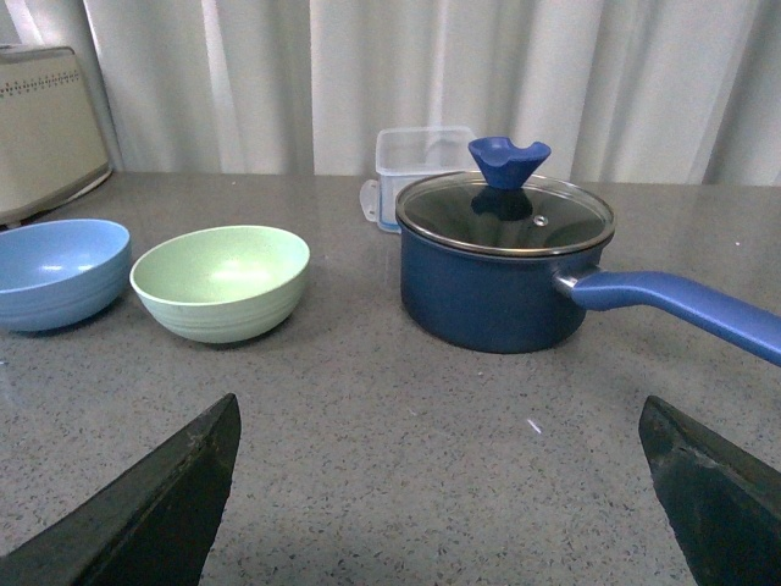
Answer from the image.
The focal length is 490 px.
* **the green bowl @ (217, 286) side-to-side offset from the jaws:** Left 163 mm.
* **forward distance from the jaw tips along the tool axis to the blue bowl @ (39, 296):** 226 mm.
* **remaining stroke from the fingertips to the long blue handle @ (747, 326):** 122 mm.
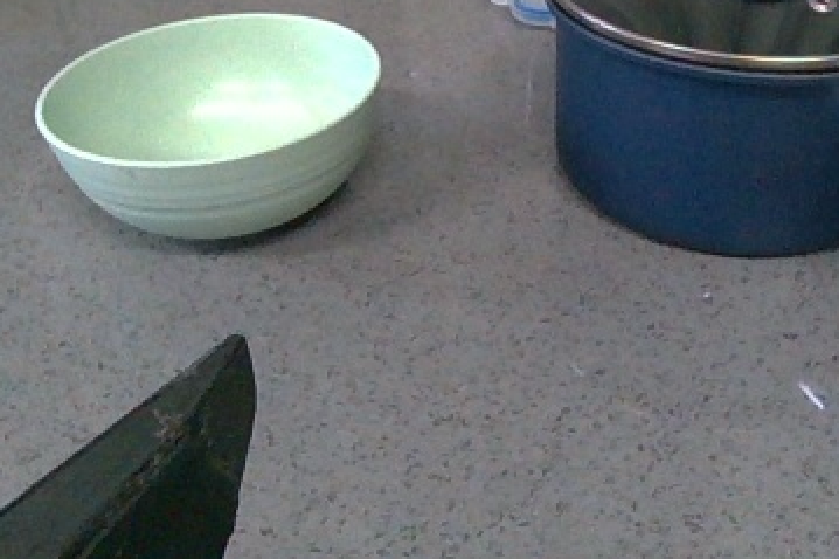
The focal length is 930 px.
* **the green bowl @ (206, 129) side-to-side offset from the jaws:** Left 165 mm.
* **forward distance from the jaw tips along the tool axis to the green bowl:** 303 mm.
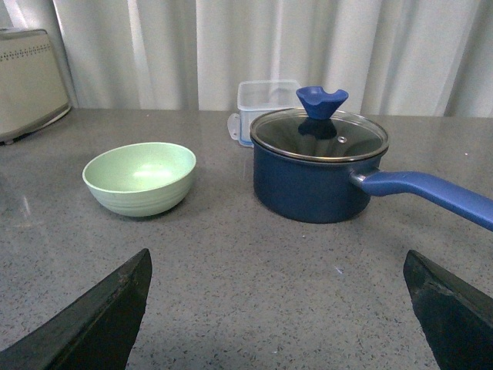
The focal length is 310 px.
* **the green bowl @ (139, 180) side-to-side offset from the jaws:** Left 160 mm.
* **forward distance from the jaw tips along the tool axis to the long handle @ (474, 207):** 120 mm.
